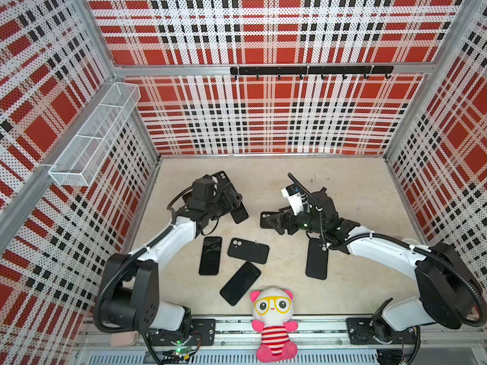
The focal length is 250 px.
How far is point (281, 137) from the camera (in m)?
1.228
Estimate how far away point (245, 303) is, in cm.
80.2
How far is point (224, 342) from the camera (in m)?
0.736
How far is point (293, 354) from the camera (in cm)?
65.8
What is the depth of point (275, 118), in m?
1.130
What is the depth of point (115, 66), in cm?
89.1
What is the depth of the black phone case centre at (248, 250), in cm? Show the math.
Real span ≈ 15.3 cm
Endpoints: (228, 246), (268, 254)
Apparent span = √((268 - 228)² + (254 - 246)²) = 41 px
Distance = focal length · real span / apparent span = 250 · 15.3 / 41 = 93.3 cm
